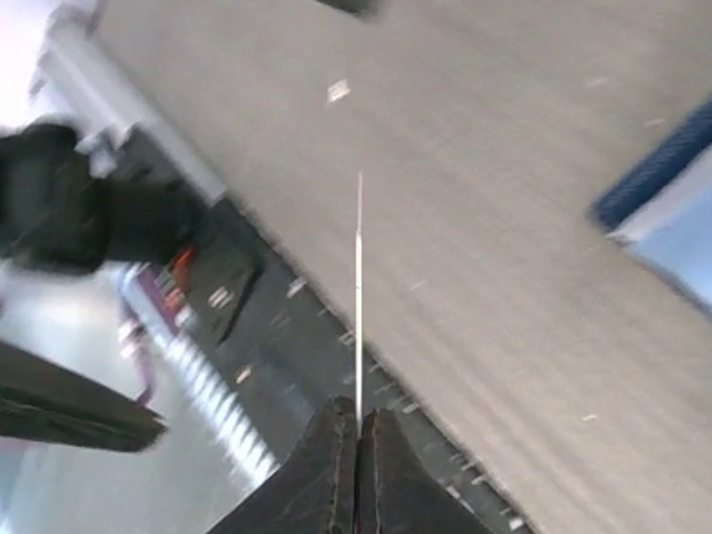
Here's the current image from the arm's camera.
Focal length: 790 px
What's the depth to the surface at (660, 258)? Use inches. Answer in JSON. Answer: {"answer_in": 10.4}
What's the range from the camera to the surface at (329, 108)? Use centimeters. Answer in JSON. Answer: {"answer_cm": 46.8}
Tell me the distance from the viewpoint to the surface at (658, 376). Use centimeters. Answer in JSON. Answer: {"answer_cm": 31.0}
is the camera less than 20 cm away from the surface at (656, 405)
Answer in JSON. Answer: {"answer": false}
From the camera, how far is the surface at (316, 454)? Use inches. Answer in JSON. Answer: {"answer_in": 4.3}
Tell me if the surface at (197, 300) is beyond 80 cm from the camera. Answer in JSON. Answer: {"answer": false}
